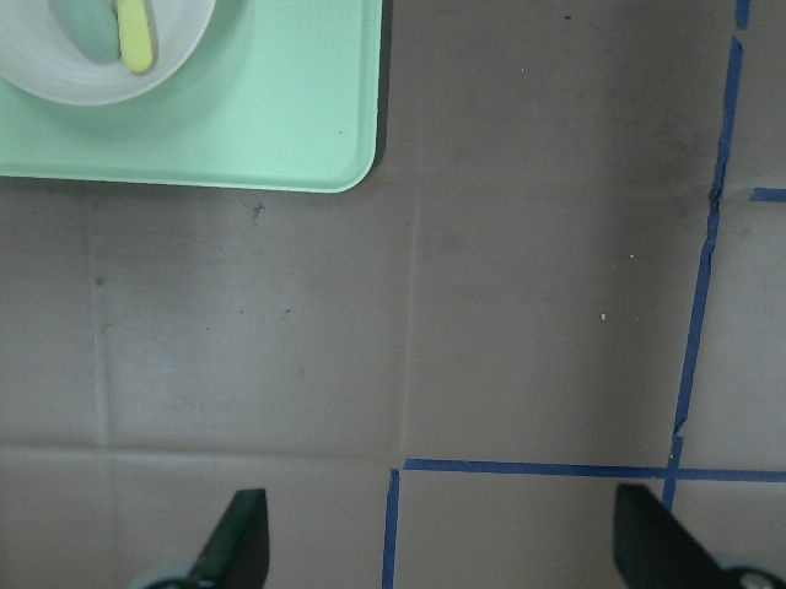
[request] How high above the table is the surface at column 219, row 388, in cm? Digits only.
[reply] 0.0
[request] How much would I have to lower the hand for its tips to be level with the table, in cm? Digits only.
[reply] 29.5
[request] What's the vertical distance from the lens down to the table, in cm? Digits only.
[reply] 44.0
